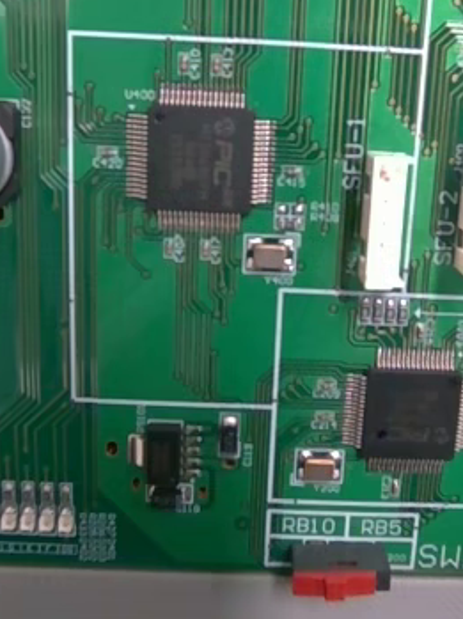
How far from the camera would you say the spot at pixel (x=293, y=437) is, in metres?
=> It's about 0.074 metres away.
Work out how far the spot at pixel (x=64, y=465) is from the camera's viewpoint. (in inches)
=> Roughly 3.0 inches.
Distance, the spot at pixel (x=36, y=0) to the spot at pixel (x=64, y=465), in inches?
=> Approximately 1.8 inches.
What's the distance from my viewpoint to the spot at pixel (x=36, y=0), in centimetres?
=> Around 6.2 centimetres.
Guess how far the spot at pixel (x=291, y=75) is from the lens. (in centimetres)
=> Estimated at 6.3 centimetres.
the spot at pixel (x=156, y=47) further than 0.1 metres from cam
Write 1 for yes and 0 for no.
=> 0
